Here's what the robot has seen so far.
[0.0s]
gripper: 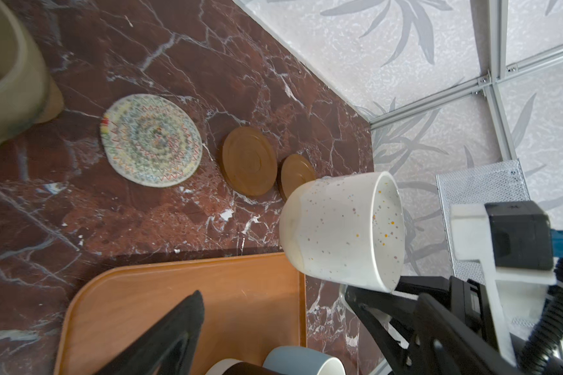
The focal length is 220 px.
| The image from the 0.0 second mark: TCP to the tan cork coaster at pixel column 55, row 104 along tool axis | 0.16 metres |
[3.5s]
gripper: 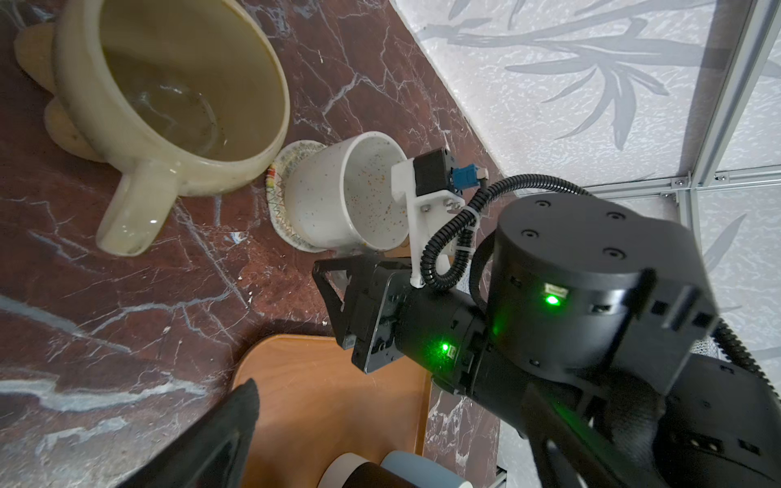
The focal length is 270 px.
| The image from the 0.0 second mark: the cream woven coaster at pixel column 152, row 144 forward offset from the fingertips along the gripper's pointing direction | 0.19 metres |
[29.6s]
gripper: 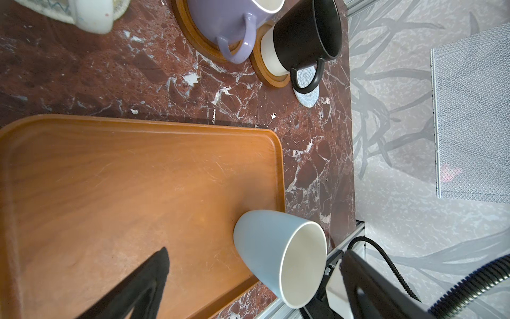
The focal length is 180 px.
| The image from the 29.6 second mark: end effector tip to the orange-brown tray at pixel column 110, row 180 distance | 0.16 metres |
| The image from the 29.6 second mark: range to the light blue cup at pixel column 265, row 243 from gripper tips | 0.11 metres |
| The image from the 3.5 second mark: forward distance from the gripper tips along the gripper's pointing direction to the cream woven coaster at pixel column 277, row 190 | 0.19 metres |
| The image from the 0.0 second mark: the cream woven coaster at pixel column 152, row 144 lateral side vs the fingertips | Left |
